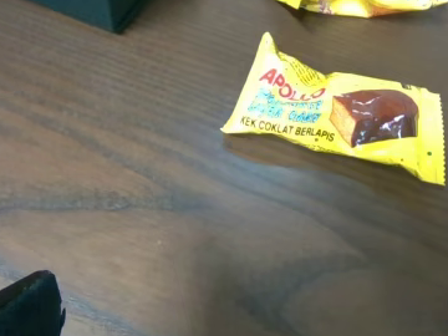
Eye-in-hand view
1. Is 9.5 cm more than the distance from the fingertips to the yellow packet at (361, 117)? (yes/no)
no
